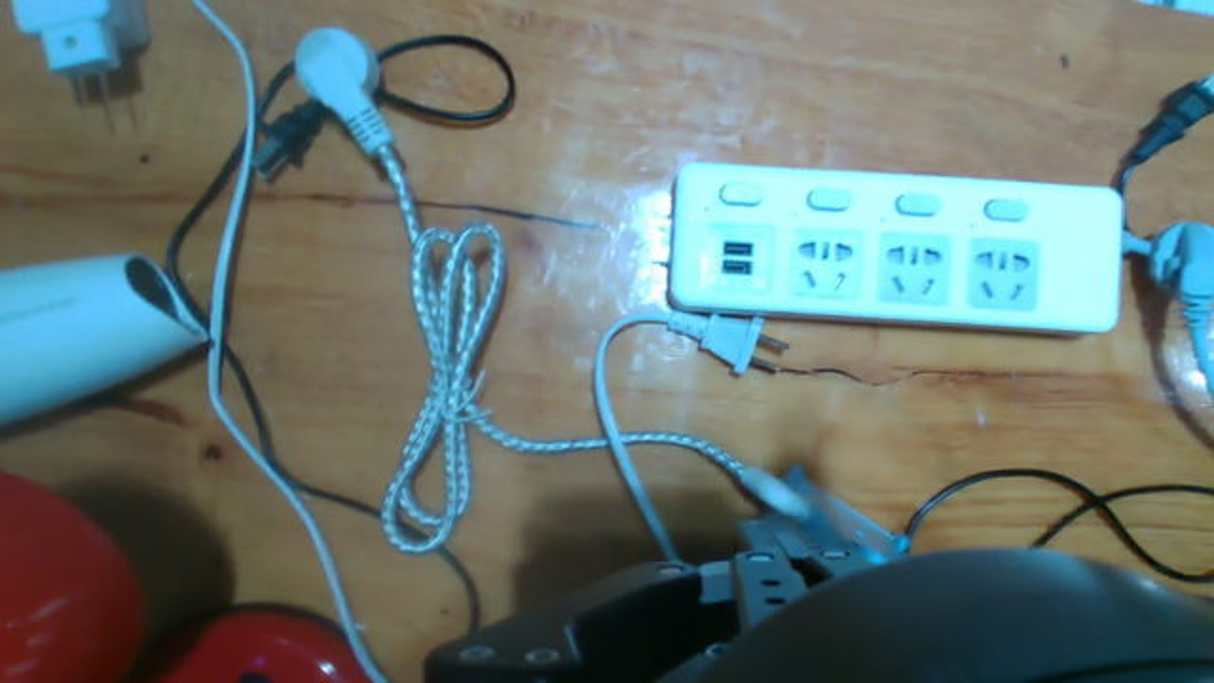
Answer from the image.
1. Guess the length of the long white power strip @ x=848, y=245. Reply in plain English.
End to end, the long white power strip @ x=848, y=245 spans about 215 millimetres.
